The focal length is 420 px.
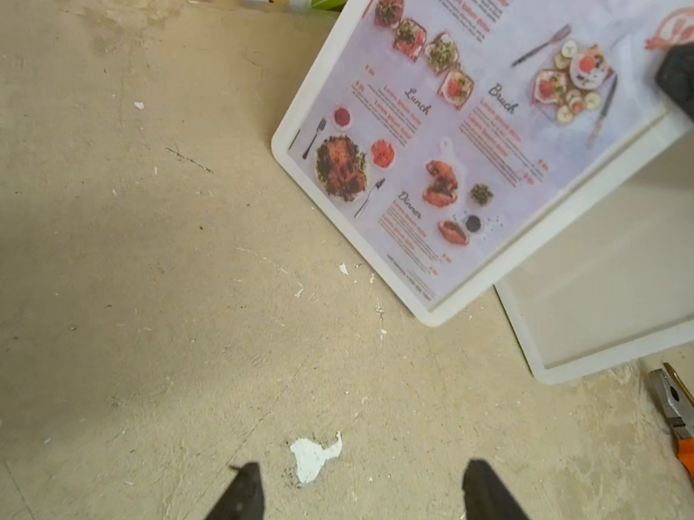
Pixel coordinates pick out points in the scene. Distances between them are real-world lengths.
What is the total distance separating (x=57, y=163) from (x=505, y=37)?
24.8cm

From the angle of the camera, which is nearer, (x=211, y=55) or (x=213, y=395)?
(x=213, y=395)

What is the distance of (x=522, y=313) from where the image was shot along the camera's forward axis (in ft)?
1.062

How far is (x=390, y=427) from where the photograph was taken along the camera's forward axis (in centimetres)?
25.7

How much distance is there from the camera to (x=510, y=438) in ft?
0.947

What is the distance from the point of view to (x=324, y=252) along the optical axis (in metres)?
0.289

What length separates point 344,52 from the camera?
0.250 m

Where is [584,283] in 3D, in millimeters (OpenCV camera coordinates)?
(170, 15, 290)

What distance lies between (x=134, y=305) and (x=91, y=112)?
0.119 m

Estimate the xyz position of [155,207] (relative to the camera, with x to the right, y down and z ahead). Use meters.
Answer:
(-0.112, -0.030, 0.254)

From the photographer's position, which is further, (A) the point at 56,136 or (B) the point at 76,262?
(A) the point at 56,136

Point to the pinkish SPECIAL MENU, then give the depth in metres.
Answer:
[474,93], 0.219 metres

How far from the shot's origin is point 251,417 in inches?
9.02

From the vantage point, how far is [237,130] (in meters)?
0.301

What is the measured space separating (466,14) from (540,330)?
0.217m

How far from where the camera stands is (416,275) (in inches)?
11.00

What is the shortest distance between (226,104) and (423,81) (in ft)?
0.491

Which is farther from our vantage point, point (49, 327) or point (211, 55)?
point (211, 55)
